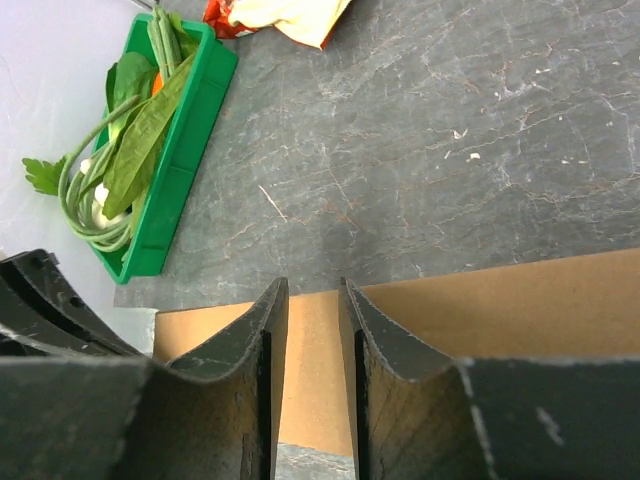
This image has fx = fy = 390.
**Question:** How much distance separates the camera from the point at (435, 28)? [m]
**Answer:** 0.353 m

**Question:** Tell me the distance between the camera and the point at (595, 31). [m]
**Answer:** 0.273 m

**Question:** Is the point at (129, 308) in front of the point at (205, 37), as seen from the camera?
**Answer:** nope

